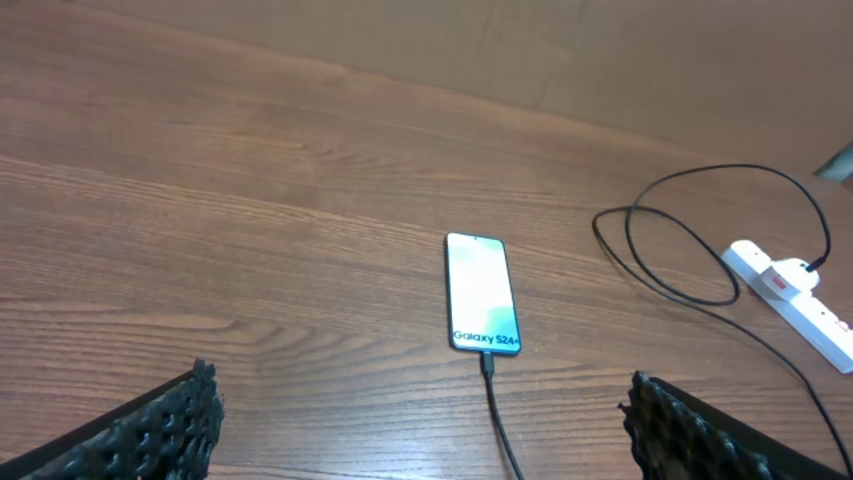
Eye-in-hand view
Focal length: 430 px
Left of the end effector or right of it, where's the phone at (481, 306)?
Right, judging by the image.
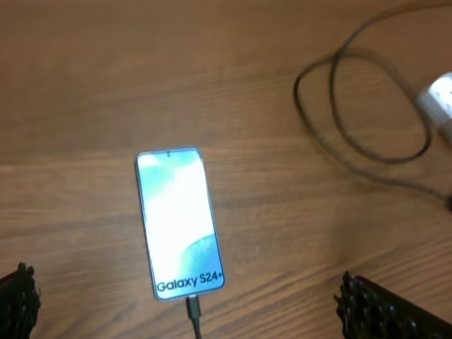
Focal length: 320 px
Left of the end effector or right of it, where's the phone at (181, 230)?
Left, judging by the image.
